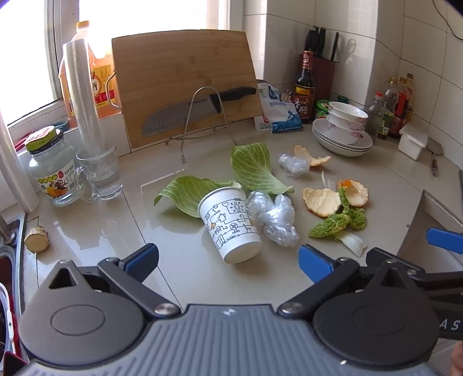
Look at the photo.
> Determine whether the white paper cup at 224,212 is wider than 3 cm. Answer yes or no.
yes
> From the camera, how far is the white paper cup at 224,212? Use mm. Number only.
263
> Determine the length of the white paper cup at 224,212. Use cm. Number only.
9.8
